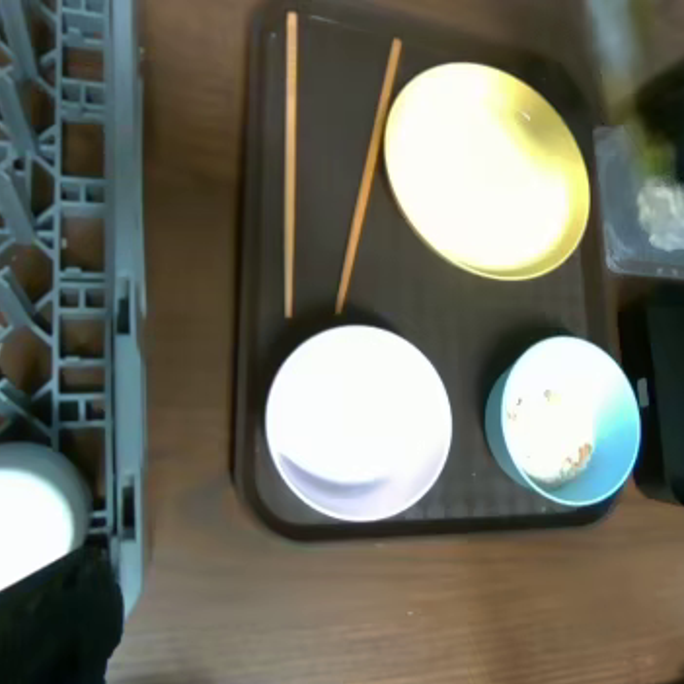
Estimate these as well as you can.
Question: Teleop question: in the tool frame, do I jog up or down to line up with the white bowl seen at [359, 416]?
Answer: down

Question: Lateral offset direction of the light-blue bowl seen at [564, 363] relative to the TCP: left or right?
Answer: right

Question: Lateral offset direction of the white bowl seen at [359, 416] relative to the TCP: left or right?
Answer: left

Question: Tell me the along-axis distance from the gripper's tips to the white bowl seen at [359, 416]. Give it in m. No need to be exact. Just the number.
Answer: 0.30

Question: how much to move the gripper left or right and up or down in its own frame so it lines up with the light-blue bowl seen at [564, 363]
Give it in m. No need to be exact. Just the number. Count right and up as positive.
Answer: 0.12, -0.15

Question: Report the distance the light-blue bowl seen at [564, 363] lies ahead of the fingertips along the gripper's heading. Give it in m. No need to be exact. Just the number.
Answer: 0.36

